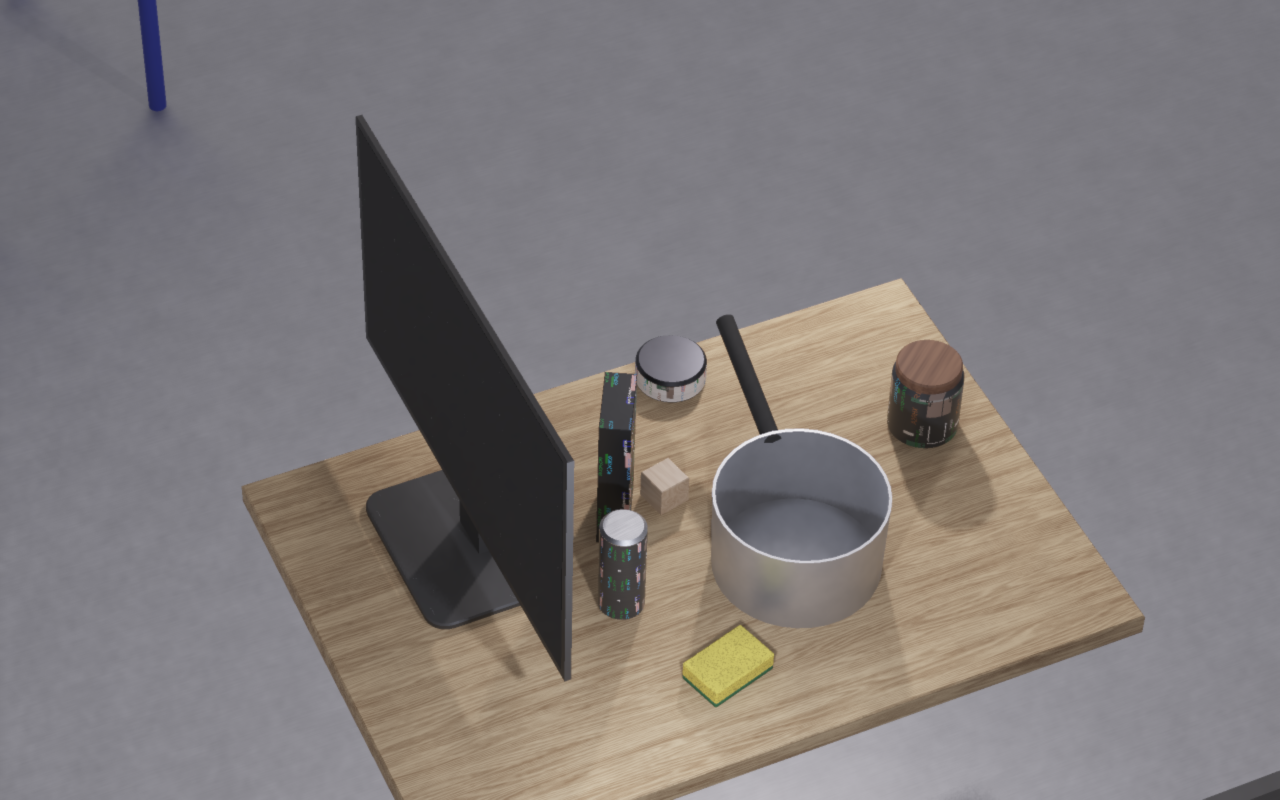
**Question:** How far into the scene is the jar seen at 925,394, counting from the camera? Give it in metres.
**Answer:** Approximately 4.04 m.

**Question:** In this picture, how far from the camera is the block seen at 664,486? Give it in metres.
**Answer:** Approximately 4.00 m.

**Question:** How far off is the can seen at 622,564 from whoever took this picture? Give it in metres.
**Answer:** Approximately 3.84 m.

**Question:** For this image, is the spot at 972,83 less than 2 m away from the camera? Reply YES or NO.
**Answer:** NO.

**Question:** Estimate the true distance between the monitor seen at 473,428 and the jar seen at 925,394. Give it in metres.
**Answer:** Approximately 0.57 m.

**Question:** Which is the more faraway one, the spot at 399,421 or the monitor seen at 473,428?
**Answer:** The spot at 399,421.

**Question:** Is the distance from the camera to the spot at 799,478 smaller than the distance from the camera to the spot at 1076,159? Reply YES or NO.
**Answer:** YES.

